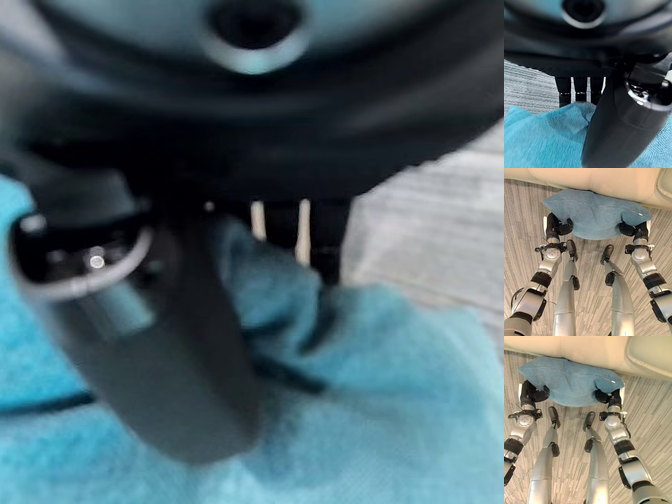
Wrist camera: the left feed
1. Tell me the distance between the camera and pixel [309, 188]. Use cm.
7.2 centimetres
2. Pixel [336, 473] — depth? Use cm.
9.7 centimetres
3. distance from camera to pixel [211, 310]? Use cm.
7.6 centimetres
4. What's the camera depth reading for pixel [21, 323]? Use cm.
8.5 centimetres
5. quick q: pixel [297, 251] under 30 centimetres from the cam? (Y/N)
Y
6. Please determine how far apart pixel [211, 310] and pixel [297, 251] are. Use cm.
5.6 centimetres
7. Camera distance of pixel [191, 251]? Use cm.
7.3 centimetres
